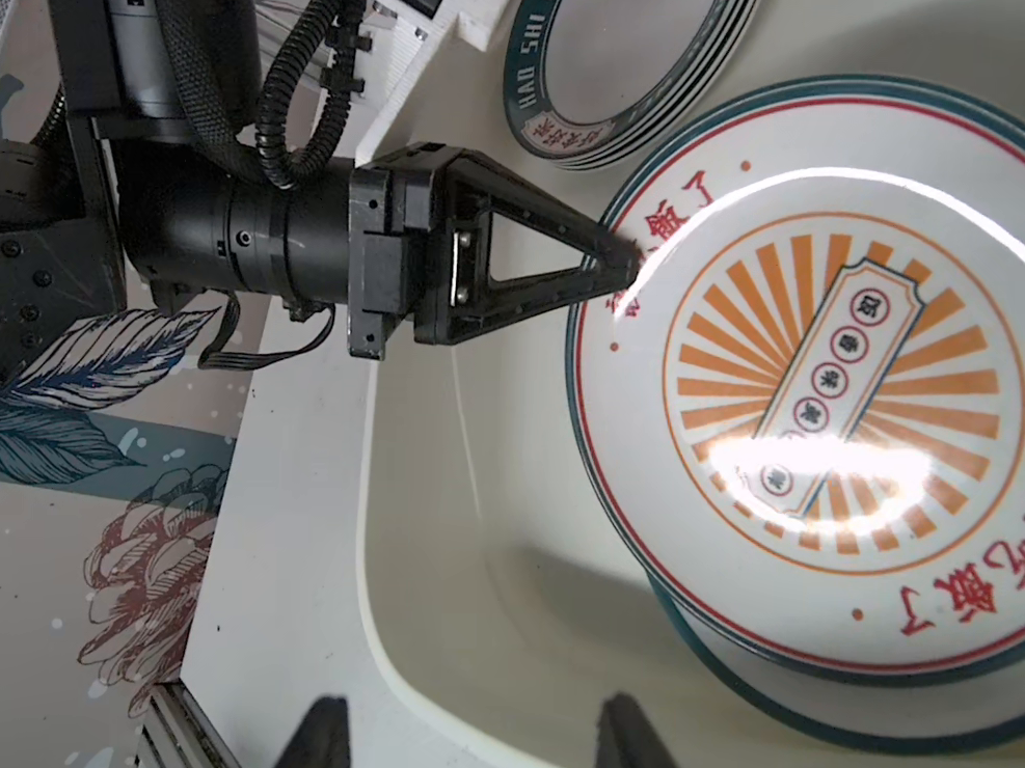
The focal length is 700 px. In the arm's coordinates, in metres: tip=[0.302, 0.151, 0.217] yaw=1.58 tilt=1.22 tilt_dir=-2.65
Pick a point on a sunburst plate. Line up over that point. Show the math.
Sunburst plate: at (860, 408)
Spot straight below the gripper: (967, 738)
Error right in the picture ≈ 0.000 m
Error up in the picture ≈ 0.088 m
Picture right, in the arm's axes = (cos(yaw), sin(yaw)) = (cos(1.58), sin(1.58)) = (-0.009, 1.000)
Picture up, in the arm's axes = (-sin(yaw), cos(yaw)) = (-1.000, -0.009)
Move = error right × picture right + error up × picture up = 0.000 × (-0.009, 1.000) + 0.088 × (-1.000, -0.009) = (-0.088, -0.001) m
Target = tip + move = (0.302, 0.151) + (-0.088, -0.001) = (0.214, 0.150) m
Distance to move = √((-0.088)² + (-0.001)²) = 0.088 m
Already lined up (within 0.02 m)? 0.088 ≥ 0.02, so no
